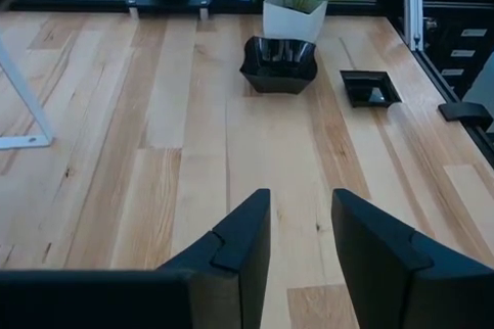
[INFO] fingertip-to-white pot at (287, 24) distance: 36.8 cm
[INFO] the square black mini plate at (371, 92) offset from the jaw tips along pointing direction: 31.3 cm
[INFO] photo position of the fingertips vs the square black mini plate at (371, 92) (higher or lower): lower
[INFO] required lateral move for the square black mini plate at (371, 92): right
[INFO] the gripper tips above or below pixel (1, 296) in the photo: above
